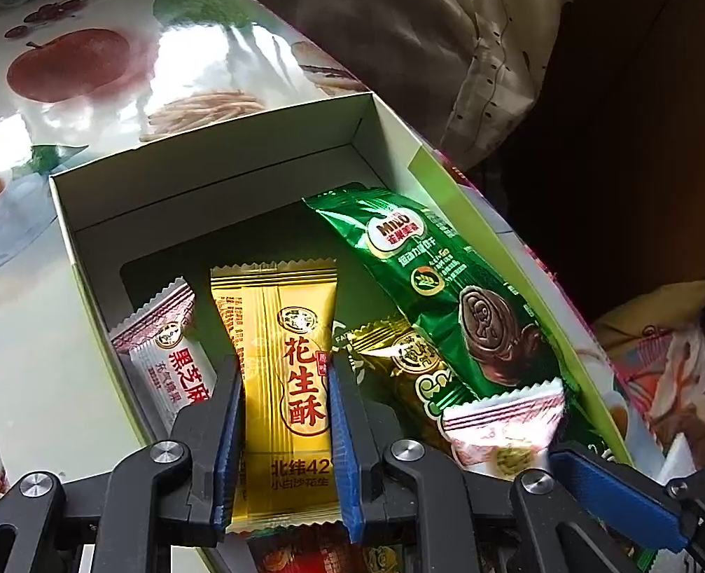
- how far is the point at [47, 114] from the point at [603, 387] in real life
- Between the point at [603, 387] and the point at [47, 114], the distance is 0.329 m.
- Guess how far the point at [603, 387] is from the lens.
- The point at [603, 387] has a depth from the camera of 0.198 m.
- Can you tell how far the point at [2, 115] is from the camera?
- From the lens, the point at [2, 115] is about 0.163 m away.
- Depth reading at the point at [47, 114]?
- The distance from the camera to the point at [47, 114] is 0.172 m.
